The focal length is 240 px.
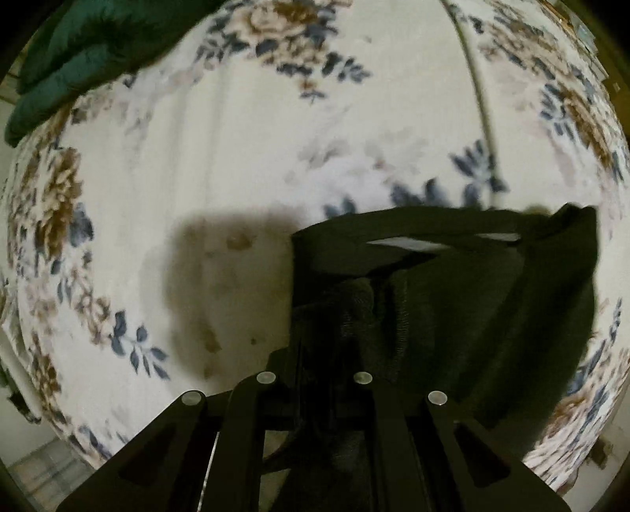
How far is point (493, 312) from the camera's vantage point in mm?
95

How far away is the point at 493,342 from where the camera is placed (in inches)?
3.57

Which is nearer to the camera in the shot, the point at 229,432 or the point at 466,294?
the point at 229,432

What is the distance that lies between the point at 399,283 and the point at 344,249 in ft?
0.105

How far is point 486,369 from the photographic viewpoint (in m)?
0.088

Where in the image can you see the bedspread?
[236,157]

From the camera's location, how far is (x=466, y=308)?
9.8cm

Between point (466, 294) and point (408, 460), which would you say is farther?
point (466, 294)

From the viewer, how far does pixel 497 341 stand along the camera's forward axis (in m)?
0.090

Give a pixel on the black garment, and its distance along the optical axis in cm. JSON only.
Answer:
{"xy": [452, 299], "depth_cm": 10.1}

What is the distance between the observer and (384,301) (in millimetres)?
108

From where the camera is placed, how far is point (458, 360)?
0.309 feet

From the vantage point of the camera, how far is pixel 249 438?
46 mm

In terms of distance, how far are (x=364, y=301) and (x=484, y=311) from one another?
0.202 ft

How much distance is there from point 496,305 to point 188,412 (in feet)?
0.443

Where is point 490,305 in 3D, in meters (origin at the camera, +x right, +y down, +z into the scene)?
(0.086, 0.020, 0.096)

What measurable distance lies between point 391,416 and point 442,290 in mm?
70

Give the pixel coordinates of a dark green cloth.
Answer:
[86, 51]

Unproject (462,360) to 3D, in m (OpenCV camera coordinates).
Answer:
(0.070, 0.045, 0.094)
